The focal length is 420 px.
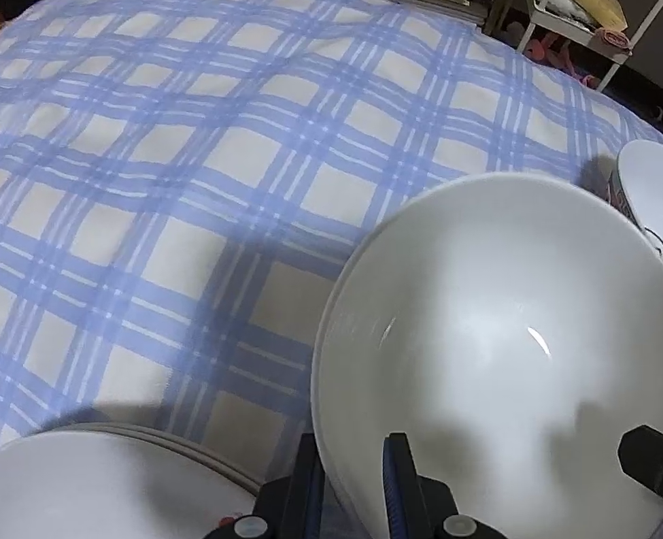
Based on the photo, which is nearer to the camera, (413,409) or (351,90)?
(413,409)

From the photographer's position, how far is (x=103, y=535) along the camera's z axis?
0.392 ft

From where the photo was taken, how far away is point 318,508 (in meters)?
0.085

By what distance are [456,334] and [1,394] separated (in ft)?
0.687

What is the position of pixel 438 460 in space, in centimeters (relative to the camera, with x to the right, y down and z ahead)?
(4.1, 7.2, 14.5)

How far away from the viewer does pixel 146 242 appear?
0.572ft

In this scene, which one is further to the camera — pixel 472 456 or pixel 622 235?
pixel 472 456

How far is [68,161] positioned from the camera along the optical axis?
198 mm

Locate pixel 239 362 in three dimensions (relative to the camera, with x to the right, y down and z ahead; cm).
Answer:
(-3.6, 3.6, 16.0)

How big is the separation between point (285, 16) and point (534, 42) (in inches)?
32.37

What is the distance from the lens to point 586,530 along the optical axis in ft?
0.366

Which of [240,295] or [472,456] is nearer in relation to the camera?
[472,456]

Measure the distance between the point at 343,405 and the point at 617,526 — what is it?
11.3cm

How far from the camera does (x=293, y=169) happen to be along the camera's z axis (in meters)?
0.197

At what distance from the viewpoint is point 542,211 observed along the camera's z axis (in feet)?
0.439

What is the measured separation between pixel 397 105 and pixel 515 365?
15.6cm

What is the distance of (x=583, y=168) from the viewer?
221 mm
